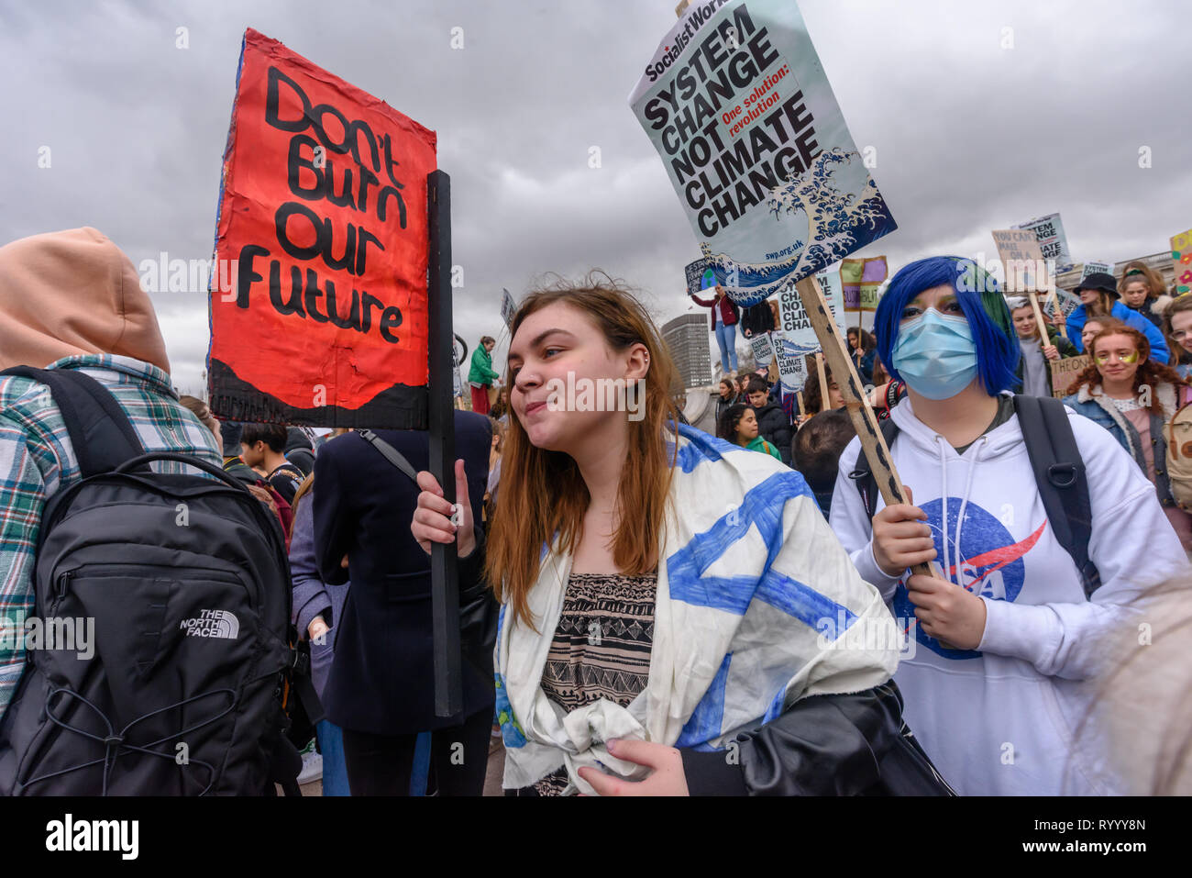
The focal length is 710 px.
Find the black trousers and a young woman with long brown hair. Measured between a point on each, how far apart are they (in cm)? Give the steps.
Black trousers: at (398, 759), depth ≈ 152.8 cm
Young woman with long brown hair: at (662, 584), depth ≈ 97.8 cm
Offset across the image ≈ 70.6 cm
Depth offset = 152.8 − 97.8 = 55.0 cm
Straight-line distance = √(offset across the image² + depth offset²) = √(70.6² + 55.0²) = 89.5 cm
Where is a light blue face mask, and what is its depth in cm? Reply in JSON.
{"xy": [936, 354], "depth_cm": 125.8}
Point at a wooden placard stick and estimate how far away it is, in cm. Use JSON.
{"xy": [856, 402], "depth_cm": 116.2}
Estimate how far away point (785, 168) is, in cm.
114.7
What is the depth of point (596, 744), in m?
0.96
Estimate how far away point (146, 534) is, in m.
0.96
